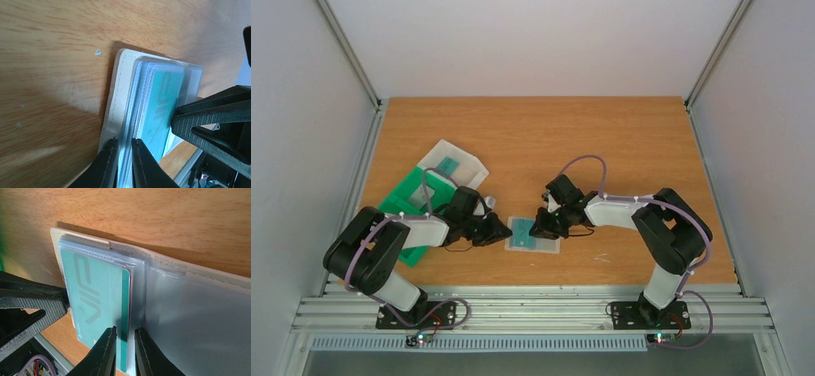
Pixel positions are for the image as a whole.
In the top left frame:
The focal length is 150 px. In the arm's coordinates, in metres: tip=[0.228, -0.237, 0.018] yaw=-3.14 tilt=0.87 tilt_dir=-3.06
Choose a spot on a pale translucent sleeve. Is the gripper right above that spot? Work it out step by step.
Pale translucent sleeve: pixel (135, 94)
Going straight down, the gripper lands at: (124, 146)
Offset right in the image ≈ 0.009 m
Offset up in the image ≈ 0.032 m
Image right, in the arm's axes = (cos(yaw), sin(yaw)) = (cos(-3.14), sin(-3.14)) = (-1.000, -0.002)
Image up, in the arm's axes = (-sin(yaw), cos(yaw)) = (0.002, -1.000)
Move = offset right × image right + offset up × image up = 0.009 × (-1.000, -0.002) + 0.032 × (0.002, -1.000) = (-0.009, -0.032) m
Target = tip + move = (0.228, -0.237) + (-0.009, -0.032) = (0.219, -0.269) m
Distance to move = √((-0.009)² + (-0.032)²) = 0.033 m
Lined up (within 0.02 m)? 0.033 ≥ 0.02, so no
